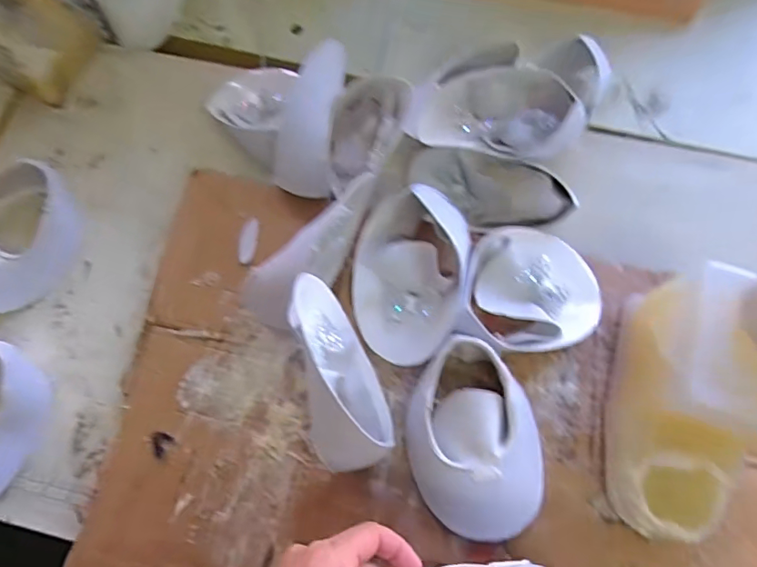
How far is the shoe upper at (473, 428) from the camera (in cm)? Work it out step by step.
Opposite edges: (452, 335), (504, 540)
Real span ≈ 18.3 cm
Span in the image = √((504 − 452)² + (540 − 335)²) = 211 px
Focal length ≈ 510 px
Distance from the camera = focal length × real span / span in the image = 510 × 18.3 / 211 = 44.2 cm
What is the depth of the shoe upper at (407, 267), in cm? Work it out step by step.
Opposite edges: (420, 184), (396, 365)
Real span ≈ 17.0 cm
Span in the image = √((420 − 396)² + (365 − 184)²) = 183 px
Distance from the camera = focal length × real span / span in the image = 510 × 17.0 / 183 = 47.4 cm
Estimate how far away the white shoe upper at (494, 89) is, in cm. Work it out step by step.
Opposite edges: (407, 111), (606, 89)
Real span ≈ 22.4 cm
Span in the image = √((606 − 407)² + (111 − 89)²) = 200 px
Distance from the camera = focal length × real span / span in the image = 510 × 22.4 / 200 = 57.1 cm
